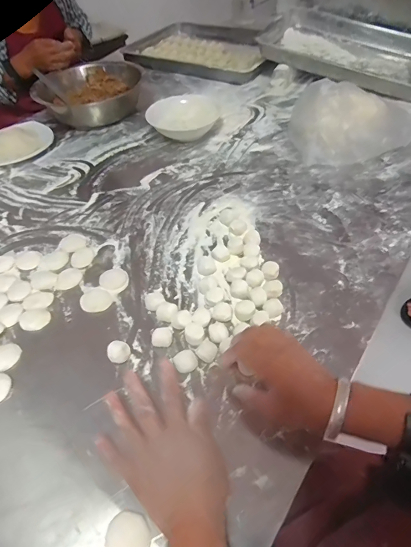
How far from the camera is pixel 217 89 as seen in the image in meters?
0.951

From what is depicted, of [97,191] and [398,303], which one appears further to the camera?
[398,303]

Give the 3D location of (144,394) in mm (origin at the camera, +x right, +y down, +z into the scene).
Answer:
(-68, 134, 378)

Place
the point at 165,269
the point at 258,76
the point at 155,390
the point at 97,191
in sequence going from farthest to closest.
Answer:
1. the point at 258,76
2. the point at 97,191
3. the point at 165,269
4. the point at 155,390

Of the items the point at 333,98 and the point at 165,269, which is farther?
the point at 333,98

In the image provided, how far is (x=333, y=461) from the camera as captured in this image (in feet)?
1.189

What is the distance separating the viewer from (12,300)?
51.4cm

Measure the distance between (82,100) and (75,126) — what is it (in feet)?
0.230

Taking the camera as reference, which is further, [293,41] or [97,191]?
[293,41]

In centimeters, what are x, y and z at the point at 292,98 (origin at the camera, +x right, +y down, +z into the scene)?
(22.1, -44.6, 86.8)

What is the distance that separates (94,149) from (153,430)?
66.0 centimetres

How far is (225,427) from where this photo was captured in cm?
38.3

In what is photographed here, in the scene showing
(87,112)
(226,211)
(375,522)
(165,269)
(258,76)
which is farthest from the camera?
(258,76)

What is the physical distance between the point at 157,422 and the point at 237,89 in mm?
896

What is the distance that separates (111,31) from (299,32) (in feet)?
4.191

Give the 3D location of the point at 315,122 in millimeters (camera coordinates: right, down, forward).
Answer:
(224, -308, 695)

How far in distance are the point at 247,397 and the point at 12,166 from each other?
724mm

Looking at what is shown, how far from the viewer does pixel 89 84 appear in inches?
32.08

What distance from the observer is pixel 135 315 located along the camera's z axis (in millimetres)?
490

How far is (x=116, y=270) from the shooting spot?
546 millimetres

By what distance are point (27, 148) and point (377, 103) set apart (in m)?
0.762

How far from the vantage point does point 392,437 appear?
0.292 metres

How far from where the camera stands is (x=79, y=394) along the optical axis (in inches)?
16.52
